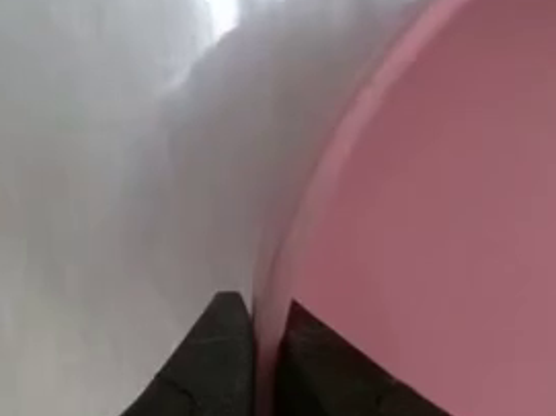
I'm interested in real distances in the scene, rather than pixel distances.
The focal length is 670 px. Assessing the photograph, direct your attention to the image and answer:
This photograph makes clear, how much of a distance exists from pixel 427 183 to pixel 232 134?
2.28 inches

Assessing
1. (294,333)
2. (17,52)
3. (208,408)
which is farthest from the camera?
(17,52)

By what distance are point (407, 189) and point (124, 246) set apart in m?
0.08

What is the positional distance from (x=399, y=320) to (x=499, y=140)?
41mm

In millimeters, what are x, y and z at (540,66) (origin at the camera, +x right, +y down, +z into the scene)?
(49, -27, 131)

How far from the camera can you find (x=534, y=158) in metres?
0.14

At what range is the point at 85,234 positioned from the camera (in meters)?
0.17

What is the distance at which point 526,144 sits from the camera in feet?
0.46

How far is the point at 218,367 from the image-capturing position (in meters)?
0.08

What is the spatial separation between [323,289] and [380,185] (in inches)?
0.88

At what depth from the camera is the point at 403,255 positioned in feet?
0.44

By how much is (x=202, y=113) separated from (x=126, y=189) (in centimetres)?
2.7

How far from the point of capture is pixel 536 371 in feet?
0.50

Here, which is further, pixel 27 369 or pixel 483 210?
pixel 27 369

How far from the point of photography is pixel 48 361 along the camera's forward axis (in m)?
0.17

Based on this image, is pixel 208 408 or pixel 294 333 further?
pixel 294 333

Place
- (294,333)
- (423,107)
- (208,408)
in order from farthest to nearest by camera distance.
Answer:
1. (423,107)
2. (294,333)
3. (208,408)

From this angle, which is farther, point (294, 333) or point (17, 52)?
point (17, 52)

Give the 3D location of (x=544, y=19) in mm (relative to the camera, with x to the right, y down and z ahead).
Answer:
(47, -33, 124)

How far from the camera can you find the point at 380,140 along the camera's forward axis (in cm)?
12.2

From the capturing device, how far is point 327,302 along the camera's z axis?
0.407 feet

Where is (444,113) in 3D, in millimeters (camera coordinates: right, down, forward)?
(30, -18, 128)
